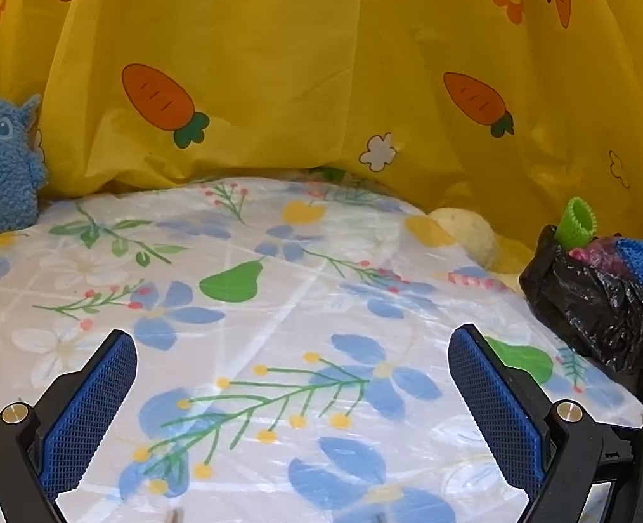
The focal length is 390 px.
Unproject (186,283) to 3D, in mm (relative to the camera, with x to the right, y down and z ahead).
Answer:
(-138, 24, 379)

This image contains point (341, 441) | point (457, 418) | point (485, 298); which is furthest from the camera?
point (485, 298)

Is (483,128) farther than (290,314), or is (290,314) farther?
(483,128)

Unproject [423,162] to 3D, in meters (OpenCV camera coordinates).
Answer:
(0.184, -0.172, 0.657)

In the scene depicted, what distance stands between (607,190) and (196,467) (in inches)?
27.46

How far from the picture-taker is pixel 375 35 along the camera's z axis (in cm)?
48.8

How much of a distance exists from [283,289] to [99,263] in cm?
21.2

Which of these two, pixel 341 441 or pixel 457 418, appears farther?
pixel 457 418

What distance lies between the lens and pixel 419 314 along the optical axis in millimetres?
380

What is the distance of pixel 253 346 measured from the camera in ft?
1.019

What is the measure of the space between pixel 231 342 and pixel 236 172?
361 millimetres

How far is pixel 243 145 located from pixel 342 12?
249 millimetres

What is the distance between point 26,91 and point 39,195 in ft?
0.548

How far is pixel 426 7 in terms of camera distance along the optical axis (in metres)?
0.540

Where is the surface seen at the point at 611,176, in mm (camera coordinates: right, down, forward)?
(497, -127, 508)

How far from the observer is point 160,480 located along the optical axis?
186 millimetres

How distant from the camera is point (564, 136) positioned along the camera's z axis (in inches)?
22.20

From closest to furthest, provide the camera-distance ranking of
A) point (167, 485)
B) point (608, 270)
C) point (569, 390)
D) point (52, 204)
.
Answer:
point (167, 485), point (569, 390), point (608, 270), point (52, 204)

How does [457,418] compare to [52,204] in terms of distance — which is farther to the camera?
[52,204]

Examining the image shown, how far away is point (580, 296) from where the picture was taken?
335 millimetres

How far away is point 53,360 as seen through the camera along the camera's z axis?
24.5cm

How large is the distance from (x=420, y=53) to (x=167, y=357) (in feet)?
2.058

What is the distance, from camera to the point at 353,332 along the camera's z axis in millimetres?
345
